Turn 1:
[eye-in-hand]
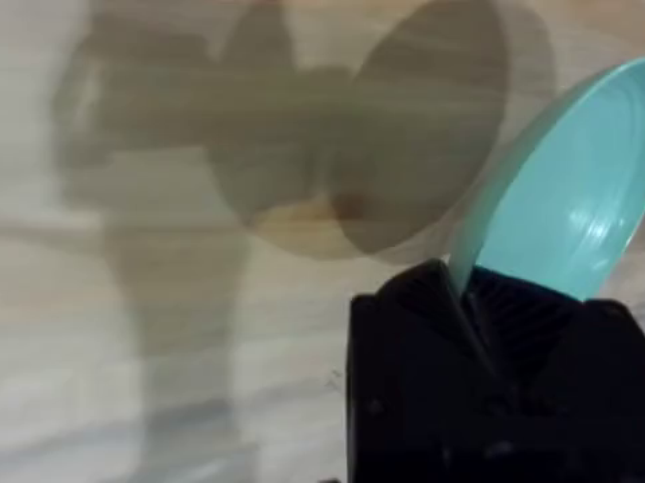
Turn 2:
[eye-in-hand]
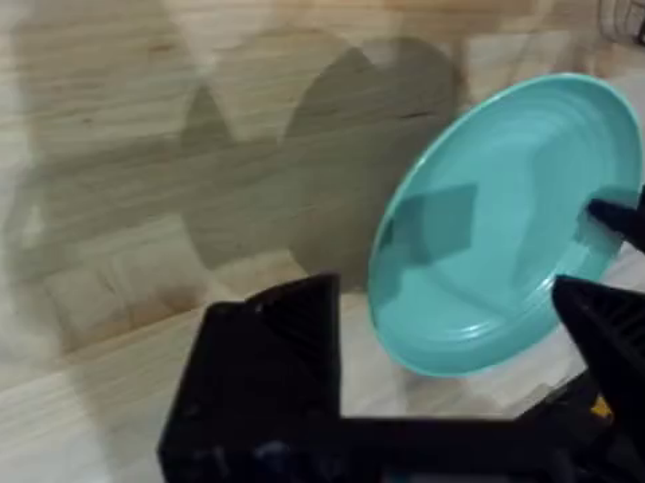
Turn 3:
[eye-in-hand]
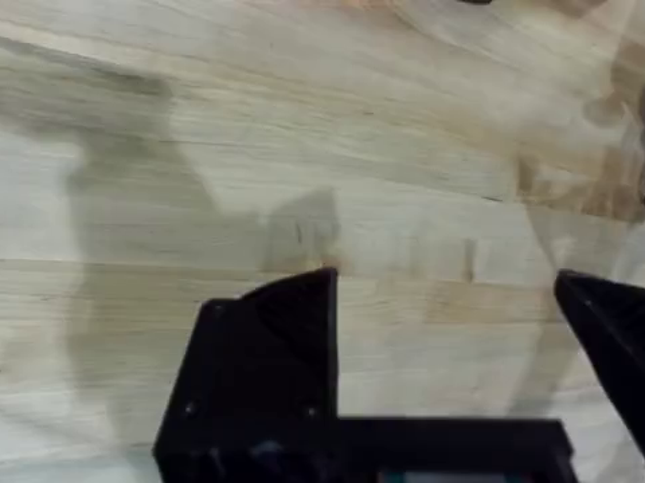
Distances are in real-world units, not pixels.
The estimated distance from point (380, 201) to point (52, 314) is 11 in.
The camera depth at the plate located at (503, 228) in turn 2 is 11 in.
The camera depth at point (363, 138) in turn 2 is 13 in.
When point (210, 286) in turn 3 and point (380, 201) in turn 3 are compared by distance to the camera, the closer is point (210, 286) in turn 3.
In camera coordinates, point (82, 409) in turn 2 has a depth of 11 in.
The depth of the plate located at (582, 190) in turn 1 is 9 in.
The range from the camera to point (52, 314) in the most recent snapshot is 13 in.
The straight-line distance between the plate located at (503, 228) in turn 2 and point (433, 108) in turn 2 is 4 in.
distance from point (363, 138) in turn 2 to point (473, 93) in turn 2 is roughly 4 in
